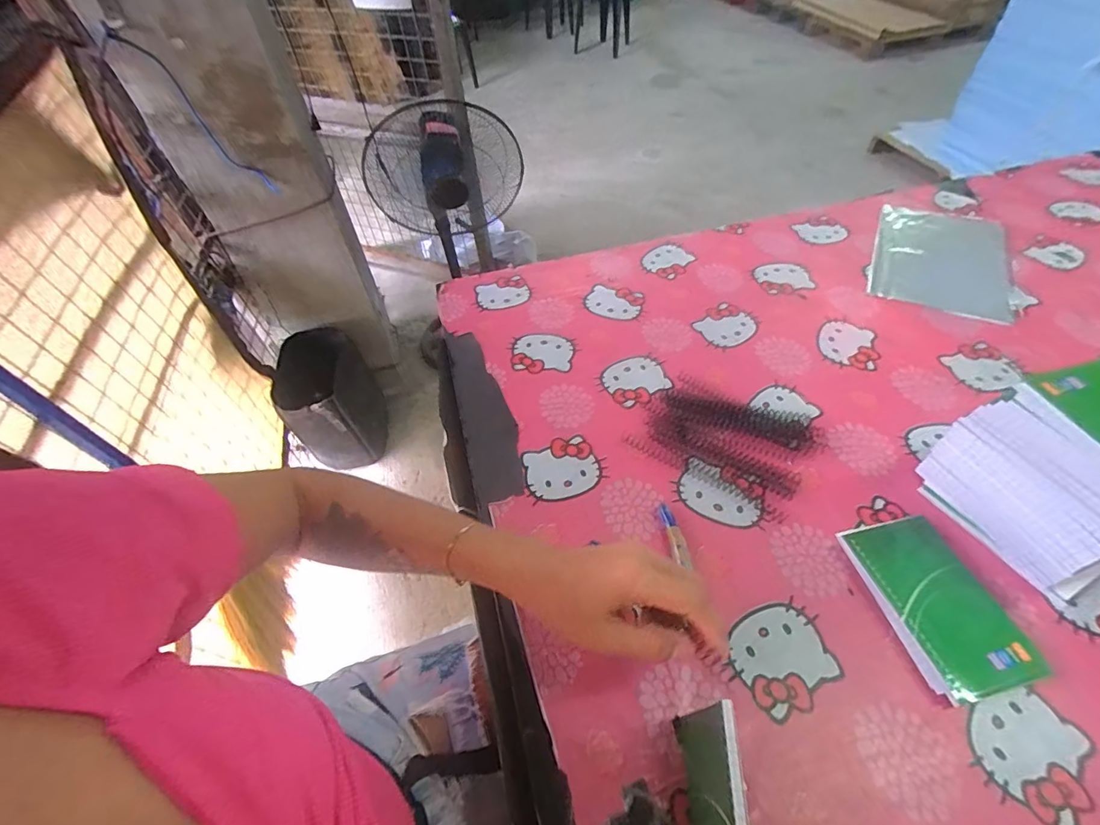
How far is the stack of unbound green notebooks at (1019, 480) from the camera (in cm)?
39.0
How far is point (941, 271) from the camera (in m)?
0.706
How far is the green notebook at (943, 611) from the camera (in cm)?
40.0
